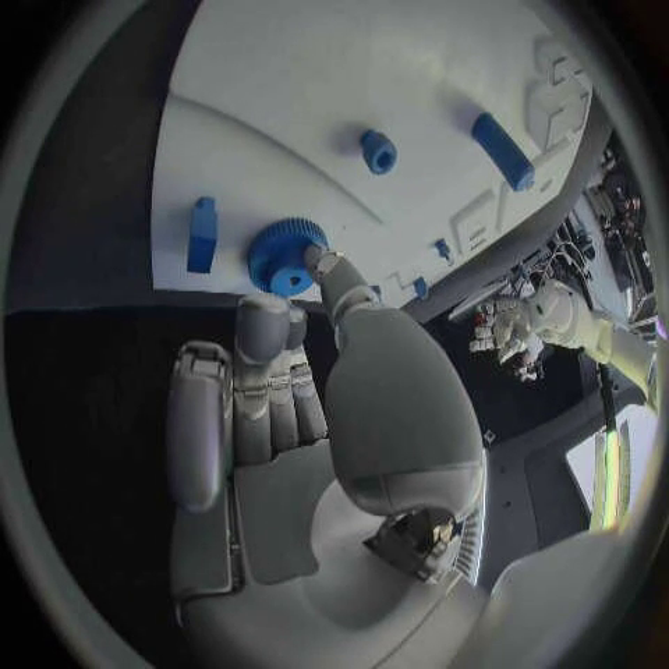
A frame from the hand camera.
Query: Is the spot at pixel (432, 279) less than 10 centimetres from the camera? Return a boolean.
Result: false
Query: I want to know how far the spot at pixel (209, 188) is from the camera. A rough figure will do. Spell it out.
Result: seven centimetres
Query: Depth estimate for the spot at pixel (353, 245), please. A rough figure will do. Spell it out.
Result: sixteen centimetres
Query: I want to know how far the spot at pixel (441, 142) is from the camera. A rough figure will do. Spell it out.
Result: eight centimetres
